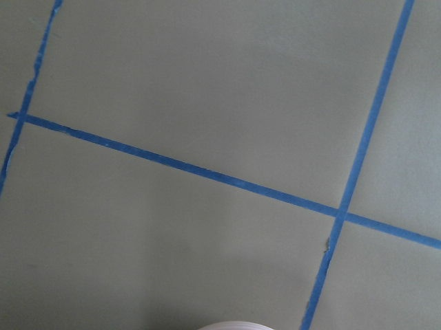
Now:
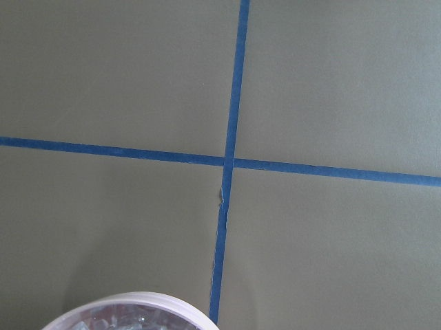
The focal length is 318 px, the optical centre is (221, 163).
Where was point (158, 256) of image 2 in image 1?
[258, 285]
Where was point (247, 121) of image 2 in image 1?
[366, 180]
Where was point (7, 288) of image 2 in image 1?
[115, 284]
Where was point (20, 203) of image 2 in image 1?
[141, 211]
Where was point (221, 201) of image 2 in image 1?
[327, 249]
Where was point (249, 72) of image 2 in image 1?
[378, 135]
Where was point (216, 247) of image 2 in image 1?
[313, 289]
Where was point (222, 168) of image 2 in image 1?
[334, 218]
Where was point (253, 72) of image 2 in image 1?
[381, 136]
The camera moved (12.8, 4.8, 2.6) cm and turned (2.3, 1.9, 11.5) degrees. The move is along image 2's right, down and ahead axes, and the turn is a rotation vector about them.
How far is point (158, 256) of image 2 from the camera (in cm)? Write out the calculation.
In image 1: (258, 285)
Lens distortion: small
Without the rotation = (258, 285) rotated by (-2.3, -1.9, -11.5) degrees = (273, 290)
Parallax in x = 273 - 158 = 115 px
Pixels from centre = 273 - 221 = 52 px
Depth = (focal length · move right - pixels from centre · move ahead) / parallax = (318 · 12.8 - 52 · 2.6) / 115 = (4070.4 - 135.2) / 115 = 3935.2 / 115 = 34.2 cm
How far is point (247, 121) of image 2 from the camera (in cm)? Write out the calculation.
In image 1: (366, 180)
Lens distortion: small
Without the rotation = (366, 180) rotated by (-2.3, -1.9, -11.5) degrees = (355, 165)
Parallax in x = 355 - 247 = 108 px
Pixels from centre = 355 - 221 = 134 px
Depth = (focal length · move right - pixels from centre · move ahead) / parallax = (318 · 12.8 - 134 · 2.6) / 108 = (4070.4 - 348.4) / 108 = 3722 / 108 = 34.5 cm
